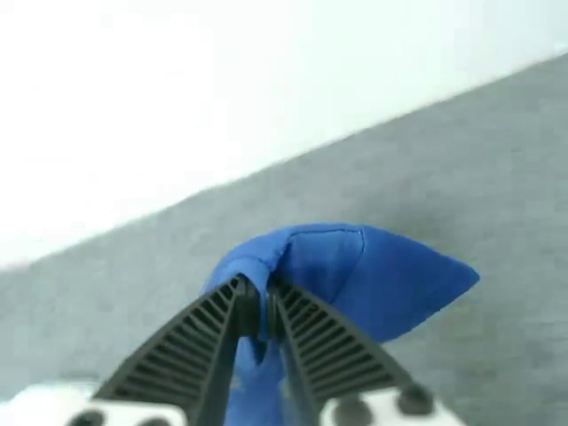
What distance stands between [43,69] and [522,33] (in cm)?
47.4

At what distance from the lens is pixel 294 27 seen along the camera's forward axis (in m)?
0.363

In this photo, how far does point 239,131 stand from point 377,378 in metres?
0.388

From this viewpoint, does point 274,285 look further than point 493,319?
No

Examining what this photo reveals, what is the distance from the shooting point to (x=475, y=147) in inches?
16.81

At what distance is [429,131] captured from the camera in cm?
45.2

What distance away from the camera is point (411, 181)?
0.427m

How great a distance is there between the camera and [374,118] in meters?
0.470

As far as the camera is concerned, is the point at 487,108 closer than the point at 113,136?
No

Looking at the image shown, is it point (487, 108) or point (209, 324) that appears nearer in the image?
point (209, 324)

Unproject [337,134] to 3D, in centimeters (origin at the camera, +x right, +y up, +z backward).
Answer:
(6.5, 9.5, -47.6)

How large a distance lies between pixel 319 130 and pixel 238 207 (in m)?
0.131

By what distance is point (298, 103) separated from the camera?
432 mm

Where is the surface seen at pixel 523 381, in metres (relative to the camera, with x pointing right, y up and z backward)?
(0.187, -0.130, -0.312)

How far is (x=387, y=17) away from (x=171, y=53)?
200 millimetres

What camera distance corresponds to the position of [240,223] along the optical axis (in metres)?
0.457

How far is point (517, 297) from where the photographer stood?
13.51 inches

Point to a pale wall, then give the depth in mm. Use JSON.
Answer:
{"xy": [177, 90], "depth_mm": 385}

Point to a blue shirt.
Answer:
(355,275)
